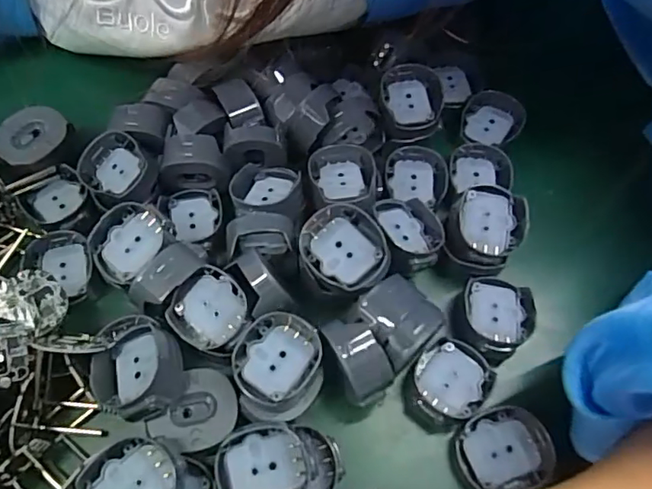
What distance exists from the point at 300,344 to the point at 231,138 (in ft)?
0.276

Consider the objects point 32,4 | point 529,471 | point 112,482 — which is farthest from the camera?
point 32,4

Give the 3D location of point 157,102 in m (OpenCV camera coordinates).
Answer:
(-0.068, -0.057, 0.211)

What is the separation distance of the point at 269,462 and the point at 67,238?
11.1 cm

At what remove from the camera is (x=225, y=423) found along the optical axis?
0.162m

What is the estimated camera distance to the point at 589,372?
0.145 m

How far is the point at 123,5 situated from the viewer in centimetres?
21.0

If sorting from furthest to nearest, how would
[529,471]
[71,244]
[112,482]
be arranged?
[71,244] > [529,471] > [112,482]

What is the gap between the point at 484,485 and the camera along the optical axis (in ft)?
0.543

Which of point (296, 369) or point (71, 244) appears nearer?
point (296, 369)

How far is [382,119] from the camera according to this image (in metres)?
0.218

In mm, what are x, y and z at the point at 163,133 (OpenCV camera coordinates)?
(-64, -44, 207)

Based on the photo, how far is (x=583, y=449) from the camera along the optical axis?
0.165 metres

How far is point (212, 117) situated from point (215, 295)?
75mm

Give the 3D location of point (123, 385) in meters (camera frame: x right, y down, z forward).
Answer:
(-0.063, 0.044, 0.162)

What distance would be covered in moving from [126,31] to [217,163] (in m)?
0.075

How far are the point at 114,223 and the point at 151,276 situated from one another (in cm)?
2.9

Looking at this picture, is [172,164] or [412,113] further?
[412,113]

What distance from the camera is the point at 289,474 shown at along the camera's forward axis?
0.153 metres

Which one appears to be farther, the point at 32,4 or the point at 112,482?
the point at 32,4

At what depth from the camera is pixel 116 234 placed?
0.608ft

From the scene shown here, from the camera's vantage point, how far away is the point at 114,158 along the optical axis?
202mm

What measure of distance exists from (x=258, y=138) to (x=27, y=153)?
0.090 meters
